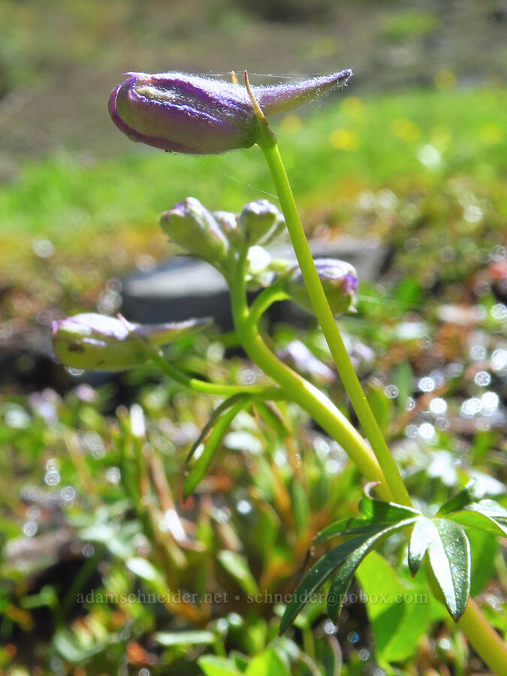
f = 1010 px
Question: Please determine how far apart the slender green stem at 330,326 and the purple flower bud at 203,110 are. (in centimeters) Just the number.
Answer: 2.6

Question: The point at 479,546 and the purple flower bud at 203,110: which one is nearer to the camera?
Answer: purple flower bud at 203,110

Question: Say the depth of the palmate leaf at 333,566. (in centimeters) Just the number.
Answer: 10.4

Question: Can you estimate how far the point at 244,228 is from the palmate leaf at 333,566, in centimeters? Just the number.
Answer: 4.0

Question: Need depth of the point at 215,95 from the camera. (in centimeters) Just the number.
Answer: 10.1

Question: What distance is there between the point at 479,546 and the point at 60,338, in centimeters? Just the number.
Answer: 6.2

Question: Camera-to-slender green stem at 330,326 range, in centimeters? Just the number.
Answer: 10.6

